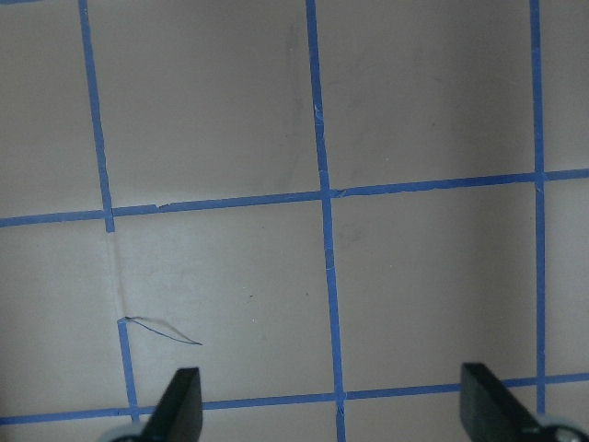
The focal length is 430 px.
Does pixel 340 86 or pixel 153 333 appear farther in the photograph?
pixel 153 333

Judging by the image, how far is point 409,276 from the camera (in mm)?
492

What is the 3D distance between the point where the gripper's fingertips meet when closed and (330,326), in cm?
34.8

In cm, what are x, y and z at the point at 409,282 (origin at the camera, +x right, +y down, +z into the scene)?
(13.0, 7.1, 49.3)

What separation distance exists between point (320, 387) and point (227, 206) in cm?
24.0

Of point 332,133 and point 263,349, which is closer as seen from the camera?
point 332,133

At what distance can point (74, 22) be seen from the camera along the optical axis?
1.512 feet

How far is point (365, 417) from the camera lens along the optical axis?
0.514 metres

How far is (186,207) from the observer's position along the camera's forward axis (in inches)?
19.09

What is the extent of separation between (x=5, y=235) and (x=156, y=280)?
18.1 cm

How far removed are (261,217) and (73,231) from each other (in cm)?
21.7

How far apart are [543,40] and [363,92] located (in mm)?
200

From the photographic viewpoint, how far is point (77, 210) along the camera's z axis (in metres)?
0.486

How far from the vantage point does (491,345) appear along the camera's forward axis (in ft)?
1.646

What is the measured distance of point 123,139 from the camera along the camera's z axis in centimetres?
47.6

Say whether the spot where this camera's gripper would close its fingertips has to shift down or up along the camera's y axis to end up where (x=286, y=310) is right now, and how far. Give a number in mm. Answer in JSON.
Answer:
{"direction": "down", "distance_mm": 47}

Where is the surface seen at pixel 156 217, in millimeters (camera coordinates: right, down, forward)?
(-158, -4, 486)

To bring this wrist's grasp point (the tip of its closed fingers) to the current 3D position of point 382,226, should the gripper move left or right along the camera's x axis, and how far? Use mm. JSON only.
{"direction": "right", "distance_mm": 86}

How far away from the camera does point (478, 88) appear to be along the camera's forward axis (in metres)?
0.466

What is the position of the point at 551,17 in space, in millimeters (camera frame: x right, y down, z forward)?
(274, -218, 456)

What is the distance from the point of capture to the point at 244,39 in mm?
462

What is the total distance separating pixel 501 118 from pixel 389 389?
1.103 feet

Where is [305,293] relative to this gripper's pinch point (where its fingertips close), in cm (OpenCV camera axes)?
(-0.2, 2.6, 33.6)

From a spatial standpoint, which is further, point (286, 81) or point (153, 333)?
point (153, 333)

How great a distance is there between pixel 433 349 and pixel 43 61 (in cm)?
54.6
